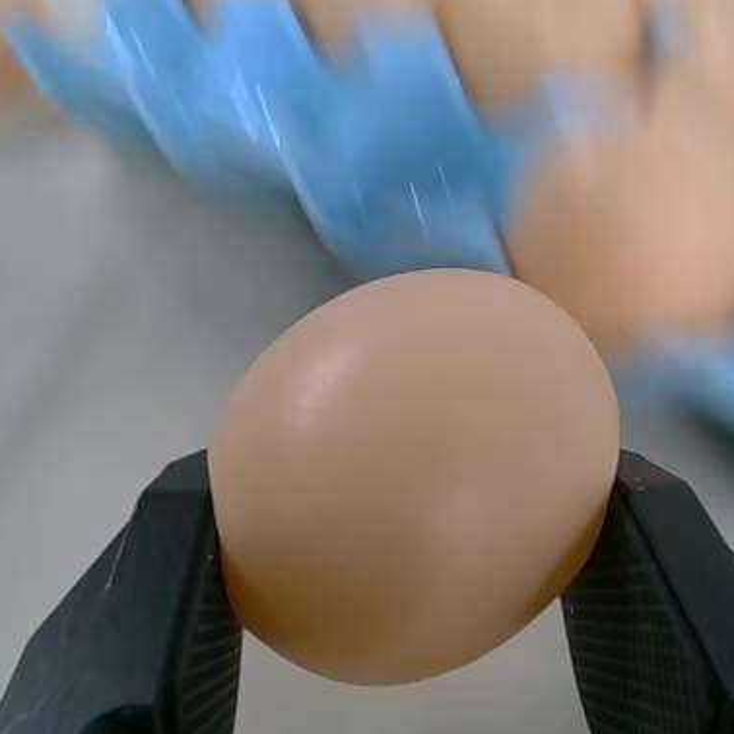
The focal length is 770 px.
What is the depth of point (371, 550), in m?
0.07
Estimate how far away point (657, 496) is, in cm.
7.3
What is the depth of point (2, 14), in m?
0.22
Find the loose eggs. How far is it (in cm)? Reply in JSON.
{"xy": [414, 474], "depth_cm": 6.9}
